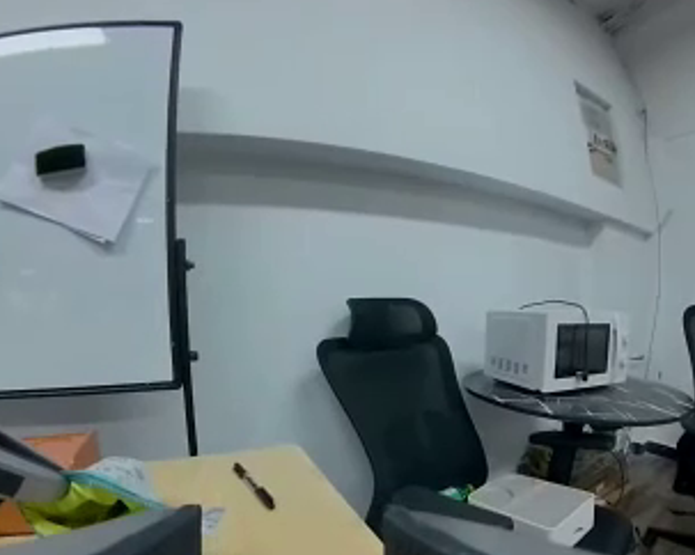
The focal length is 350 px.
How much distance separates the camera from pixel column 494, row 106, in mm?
approx. 1360 mm

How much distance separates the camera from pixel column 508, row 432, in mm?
approx. 1466 mm

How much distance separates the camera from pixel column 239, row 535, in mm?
approx. 305 mm

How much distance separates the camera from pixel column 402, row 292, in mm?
approx. 1259 mm

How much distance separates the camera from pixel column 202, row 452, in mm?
approx. 915 mm

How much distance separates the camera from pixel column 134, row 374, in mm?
approx. 616 mm

